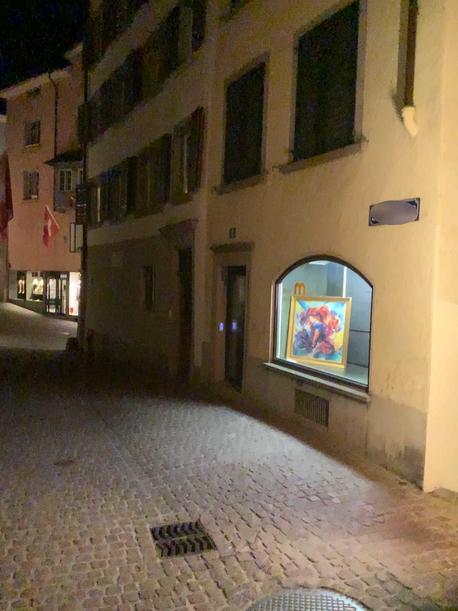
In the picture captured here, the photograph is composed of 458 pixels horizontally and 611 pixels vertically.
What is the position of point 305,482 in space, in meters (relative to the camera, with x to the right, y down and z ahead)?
(0.69, 1.65, 4.56)

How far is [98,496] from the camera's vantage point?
421cm

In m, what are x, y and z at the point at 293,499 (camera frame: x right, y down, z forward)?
(0.54, 1.66, 4.20)

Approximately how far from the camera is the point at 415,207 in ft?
15.0

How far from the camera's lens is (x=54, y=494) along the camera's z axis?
419cm

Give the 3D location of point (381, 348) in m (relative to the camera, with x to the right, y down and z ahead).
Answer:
(1.46, 0.47, 4.82)

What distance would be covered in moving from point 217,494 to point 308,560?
1218 mm

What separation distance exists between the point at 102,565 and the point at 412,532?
218cm

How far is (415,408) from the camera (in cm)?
459

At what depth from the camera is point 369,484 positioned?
4598 mm

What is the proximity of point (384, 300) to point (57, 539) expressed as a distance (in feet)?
11.0

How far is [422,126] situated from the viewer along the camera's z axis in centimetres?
451

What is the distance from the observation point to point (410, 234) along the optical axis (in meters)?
4.62

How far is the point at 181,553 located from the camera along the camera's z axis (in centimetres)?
337

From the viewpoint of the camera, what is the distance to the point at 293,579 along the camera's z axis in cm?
303
